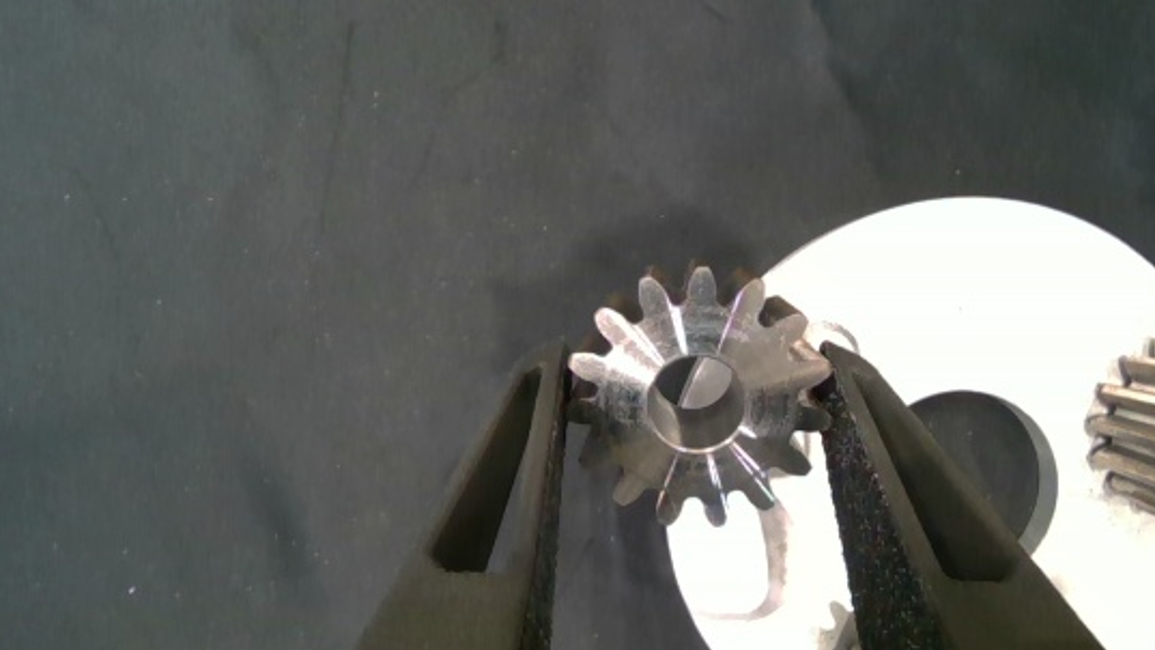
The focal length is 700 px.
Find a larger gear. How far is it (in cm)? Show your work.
Position in the image: (710, 345)
Edge pixels: (596, 429), (820, 355)
Apparent size = sqrt((820 - 596)^2 + (429 - 355)^2) = 236 px
Physical size: about 3.8 cm
Distance from the camera = focal length * physical size / apparent size = 700 * 3.8 / 236 = 11.3 cm
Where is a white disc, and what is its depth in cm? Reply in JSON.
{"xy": [992, 300], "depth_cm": 16.2}
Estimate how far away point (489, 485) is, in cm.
9.1
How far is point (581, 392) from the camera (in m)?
0.117
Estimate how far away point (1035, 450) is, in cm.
17.4
